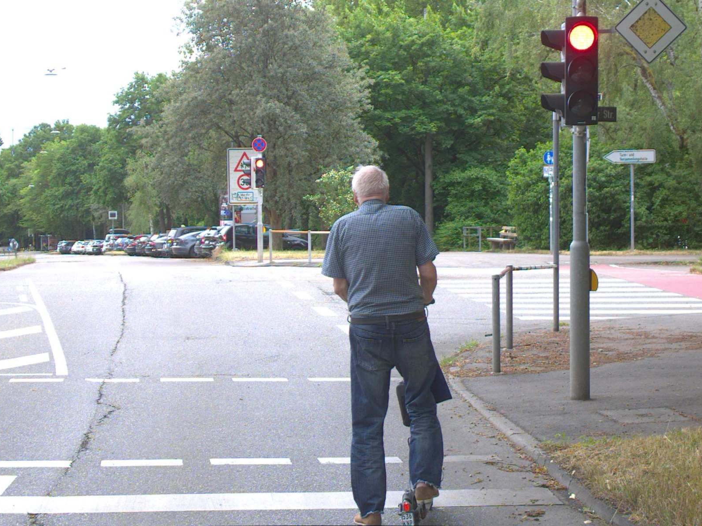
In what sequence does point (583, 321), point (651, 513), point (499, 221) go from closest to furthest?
point (651, 513)
point (583, 321)
point (499, 221)

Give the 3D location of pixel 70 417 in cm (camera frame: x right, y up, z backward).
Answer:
(-220, -120, -1179)

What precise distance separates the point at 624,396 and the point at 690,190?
31766 mm

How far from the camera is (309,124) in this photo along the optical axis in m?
50.7

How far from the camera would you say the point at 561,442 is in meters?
10.4

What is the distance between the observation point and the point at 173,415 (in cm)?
1202

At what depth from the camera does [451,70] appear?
62457mm

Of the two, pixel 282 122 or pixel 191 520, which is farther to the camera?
pixel 282 122

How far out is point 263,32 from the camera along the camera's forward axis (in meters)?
51.0

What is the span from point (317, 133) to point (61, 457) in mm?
41070

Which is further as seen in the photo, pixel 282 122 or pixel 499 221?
pixel 499 221

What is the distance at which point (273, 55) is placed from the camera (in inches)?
2020

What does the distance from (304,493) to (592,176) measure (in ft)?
119

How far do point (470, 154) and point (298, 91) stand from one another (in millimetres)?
12438

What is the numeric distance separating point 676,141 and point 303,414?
34023 millimetres

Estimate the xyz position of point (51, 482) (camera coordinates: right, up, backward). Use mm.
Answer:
(-1775, -1294, -8878)

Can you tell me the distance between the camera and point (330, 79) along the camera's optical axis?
52.5 meters

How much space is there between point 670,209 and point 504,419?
33197 mm

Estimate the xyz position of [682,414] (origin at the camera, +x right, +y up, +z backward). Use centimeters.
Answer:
(253, -115, -1154)

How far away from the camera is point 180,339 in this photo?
18.5m

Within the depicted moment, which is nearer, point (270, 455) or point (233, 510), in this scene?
point (233, 510)

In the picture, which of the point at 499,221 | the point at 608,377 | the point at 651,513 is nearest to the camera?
the point at 651,513

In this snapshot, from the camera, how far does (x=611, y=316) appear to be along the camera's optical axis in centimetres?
2301
